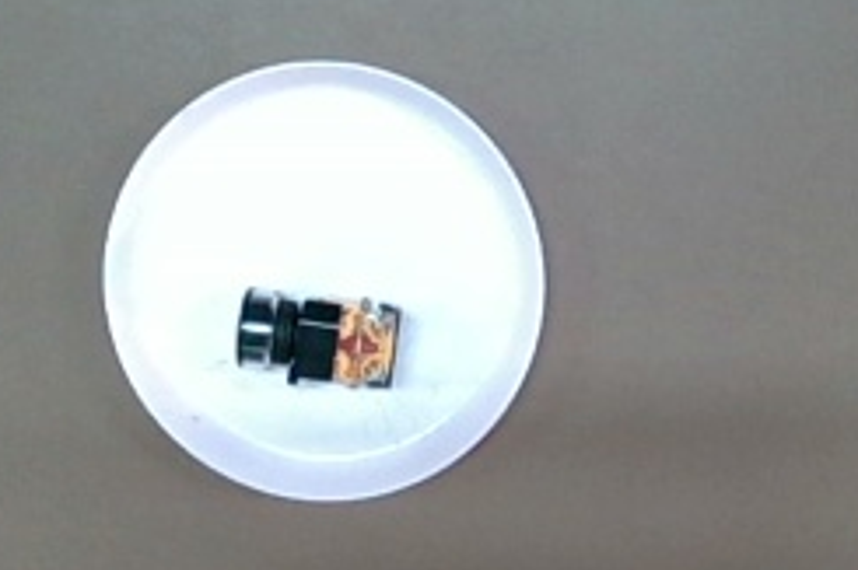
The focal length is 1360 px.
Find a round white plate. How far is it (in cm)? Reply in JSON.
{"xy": [330, 183], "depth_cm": 57.9}
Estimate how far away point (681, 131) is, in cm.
57.2
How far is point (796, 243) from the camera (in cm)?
58.0
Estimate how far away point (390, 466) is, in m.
0.590
